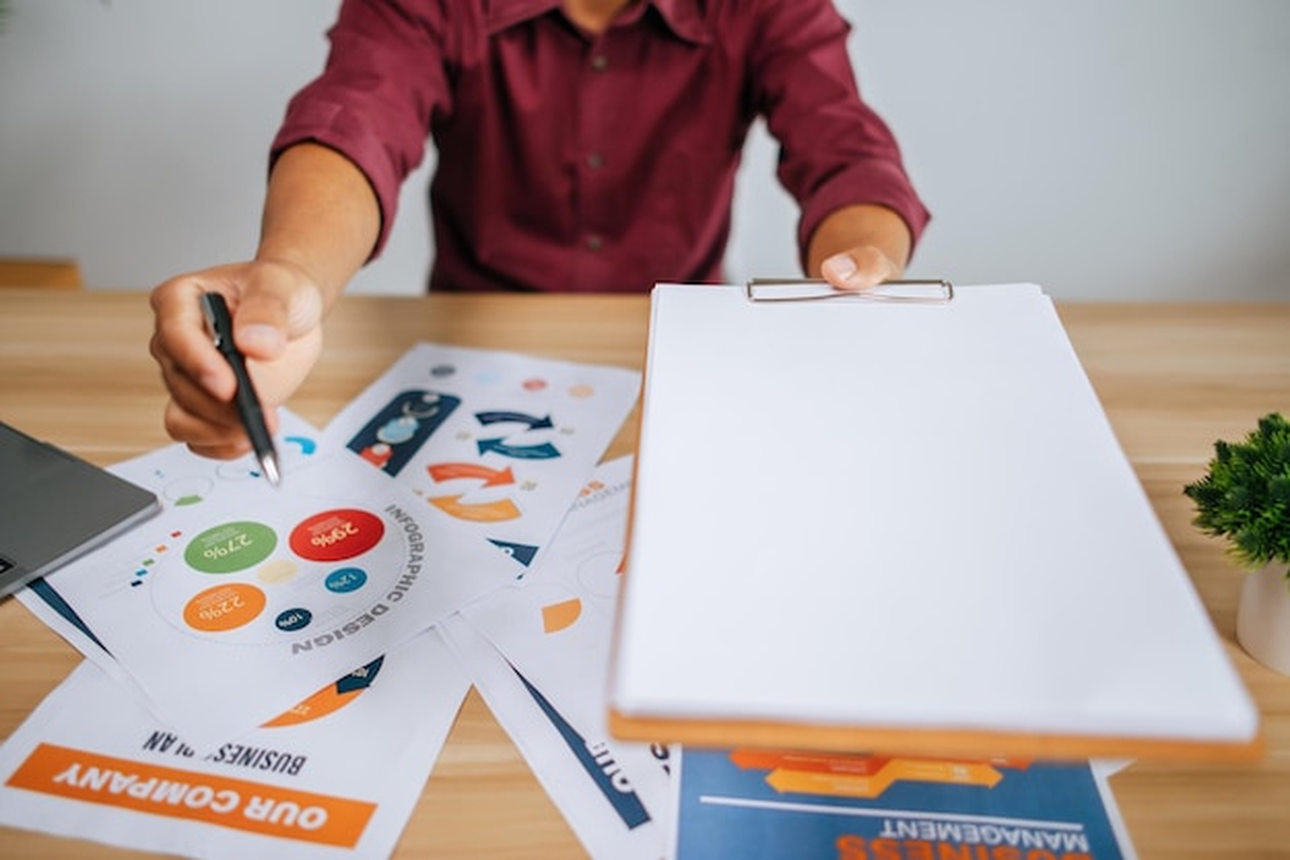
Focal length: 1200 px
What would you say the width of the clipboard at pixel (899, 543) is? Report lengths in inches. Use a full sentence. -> Measured across, the clipboard at pixel (899, 543) comes to 10.1in.
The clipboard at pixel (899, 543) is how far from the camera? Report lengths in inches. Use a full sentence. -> From where the picture was taken, the clipboard at pixel (899, 543) is about 18.4in away.
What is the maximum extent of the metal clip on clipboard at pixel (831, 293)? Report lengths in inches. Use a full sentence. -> Judging from the image, the metal clip on clipboard at pixel (831, 293) is about 4.4in long.
